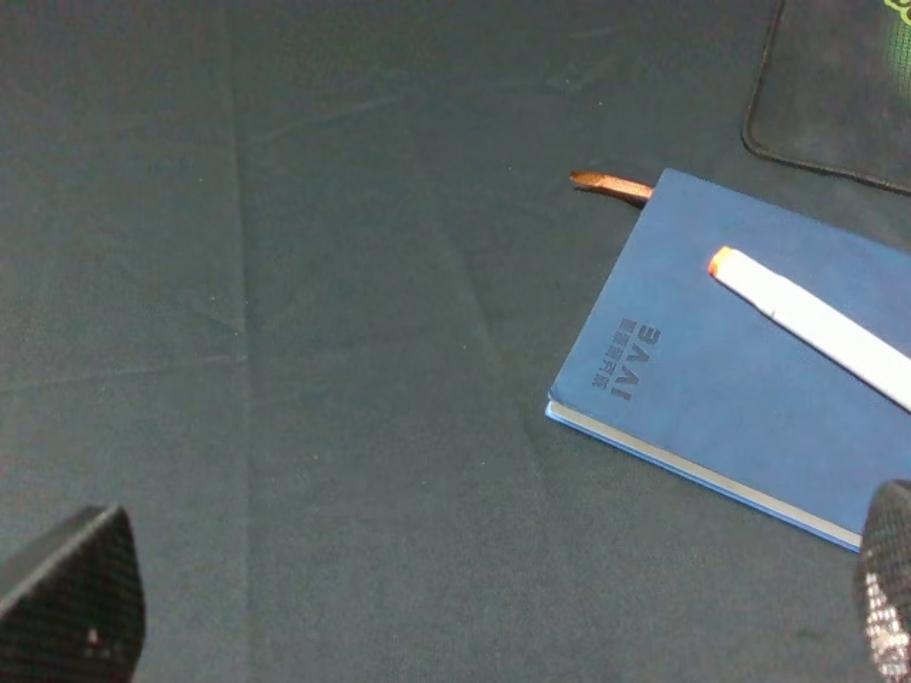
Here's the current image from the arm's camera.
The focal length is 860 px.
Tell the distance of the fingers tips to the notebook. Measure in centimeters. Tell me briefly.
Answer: Estimated at 27.4 cm.
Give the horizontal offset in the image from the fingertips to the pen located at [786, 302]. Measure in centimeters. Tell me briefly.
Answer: Best guess: 14.3 cm to the right.
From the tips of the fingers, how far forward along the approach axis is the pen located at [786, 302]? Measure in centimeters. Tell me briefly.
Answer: 26.3 cm along the approach axis.
